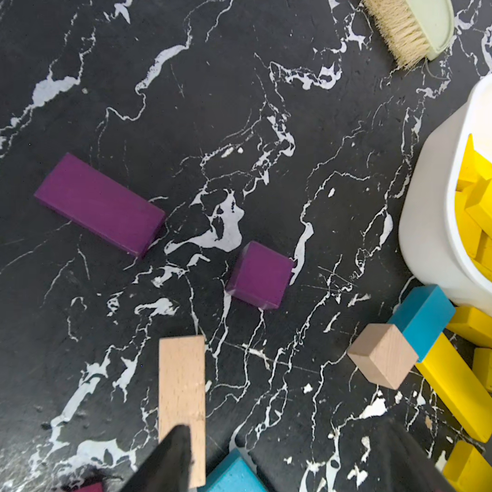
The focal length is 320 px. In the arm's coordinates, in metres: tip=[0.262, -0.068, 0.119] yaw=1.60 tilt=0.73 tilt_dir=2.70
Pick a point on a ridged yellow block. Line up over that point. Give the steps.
Ridged yellow block: pixel (472, 323)
Going straight down, the gripper lands at: (223, 381)
Gap right in the image ~ 0.177 m
Gap up in the image ~ 0.032 m
Image right, in the arm's axes = (cos(yaw), sin(yaw)) = (cos(1.60), sin(1.60)) = (-0.029, 1.000)
Image up, in the arm's axes = (-sin(yaw), cos(yaw)) = (-1.000, -0.029)
Move = gap right * image right + gap up * image up = 0.177 * (-0.029, 1.000) + 0.032 * (-1.000, -0.029) = (-0.037, 0.176) m
Goal = tip + move = (0.262, -0.068) + (-0.037, 0.176) = (0.225, 0.108) m
Distance to move = sqrt((-0.037)**2 + 0.176**2) = 0.180 m
Lined up before moving (within 0.02 m)? 0.180 >= 0.02, so no
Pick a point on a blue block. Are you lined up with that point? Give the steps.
Blue block: pixel (425, 313)
Going straight down, the gripper lands at: (223, 381)
Gap right in the image ~ 0.136 m
Gap up in the image ~ 0.038 m
Image right, in the arm's axes = (cos(yaw), sin(yaw)) = (cos(1.60), sin(1.60)) = (-0.029, 1.000)
Image up, in the arm's axes = (-sin(yaw), cos(yaw)) = (-1.000, -0.029)
Move = gap right * image right + gap up * image up = 0.136 * (-0.029, 1.000) + 0.038 * (-1.000, -0.029) = (-0.042, 0.135) m
Goal = tip + move = (0.262, -0.068) + (-0.042, 0.135) = (0.220, 0.067) m
Distance to move = sqrt((-0.042)**2 + 0.135**2) = 0.141 m
Lined up (within 0.02 m)? 0.141 >= 0.02, so no
